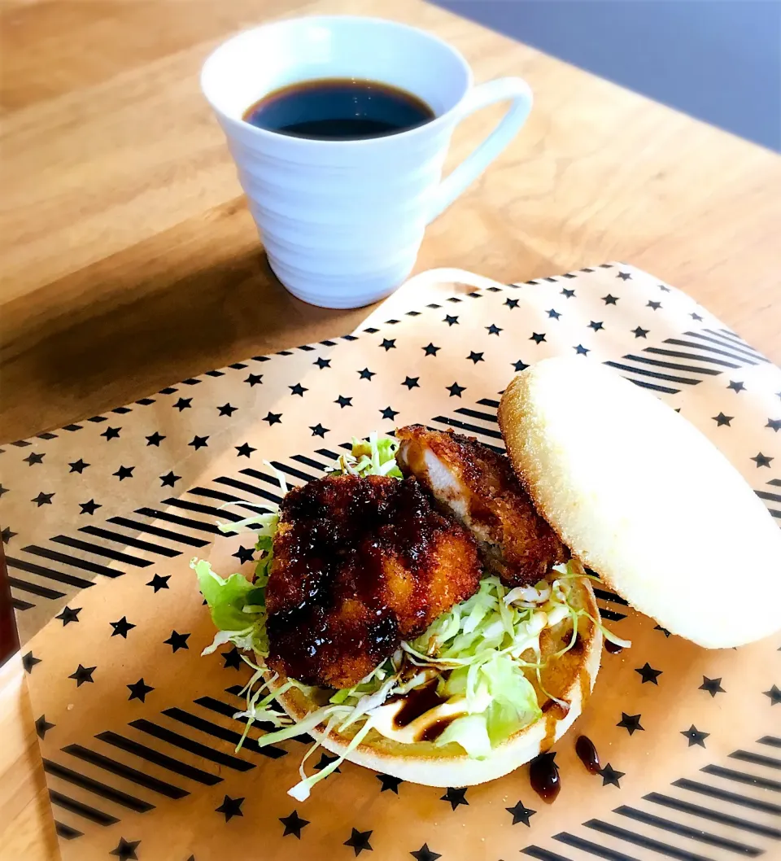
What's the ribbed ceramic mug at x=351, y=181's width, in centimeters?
8.9 centimeters.
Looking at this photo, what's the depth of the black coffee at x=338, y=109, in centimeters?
37.9 centimeters.
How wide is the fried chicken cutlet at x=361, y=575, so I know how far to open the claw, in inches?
2.5 inches.
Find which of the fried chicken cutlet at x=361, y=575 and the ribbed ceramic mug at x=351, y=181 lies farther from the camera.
The ribbed ceramic mug.
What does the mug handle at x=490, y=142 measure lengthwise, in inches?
2.4 inches.
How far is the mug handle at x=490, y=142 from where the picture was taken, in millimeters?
394 millimeters.
